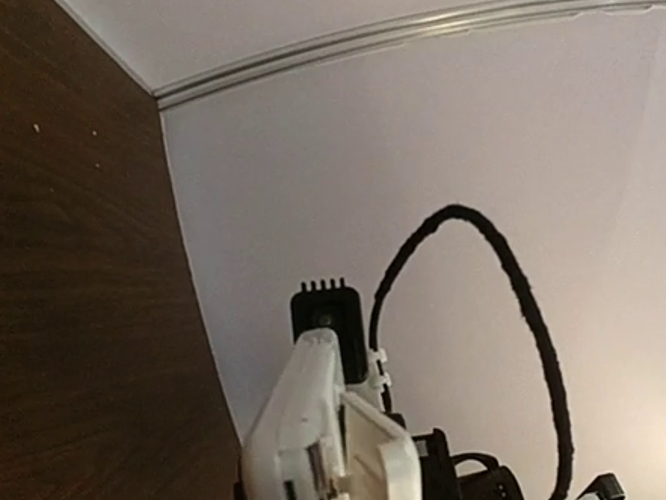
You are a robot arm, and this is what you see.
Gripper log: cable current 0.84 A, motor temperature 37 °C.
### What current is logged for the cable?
The logged cable current is 0.84 A.

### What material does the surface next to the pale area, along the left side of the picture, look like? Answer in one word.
Wood

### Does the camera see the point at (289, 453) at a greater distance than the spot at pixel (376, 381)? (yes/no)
No

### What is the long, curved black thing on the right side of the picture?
It is a black cable that looks wrapped or sleeved.

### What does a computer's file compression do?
Makes files take up less space

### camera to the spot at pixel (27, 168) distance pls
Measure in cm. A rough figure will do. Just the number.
35

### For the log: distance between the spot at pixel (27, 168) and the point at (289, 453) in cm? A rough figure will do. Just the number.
36

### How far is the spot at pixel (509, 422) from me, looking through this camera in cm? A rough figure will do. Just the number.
69

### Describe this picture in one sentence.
A white and black robot gripper with a black cable is seen in front of a plain pale surface, with a dark brown wood-grain surface on the left and a ridged strip along the top.

